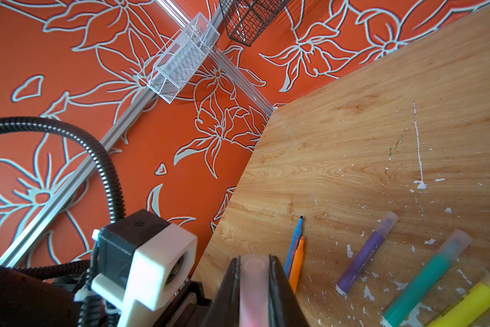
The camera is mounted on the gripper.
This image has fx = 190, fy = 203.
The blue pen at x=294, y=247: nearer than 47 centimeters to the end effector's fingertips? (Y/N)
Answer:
Y
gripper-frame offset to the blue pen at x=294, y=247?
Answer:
8.1 centimeters right; 21.8 centimeters down; 19.1 centimeters forward
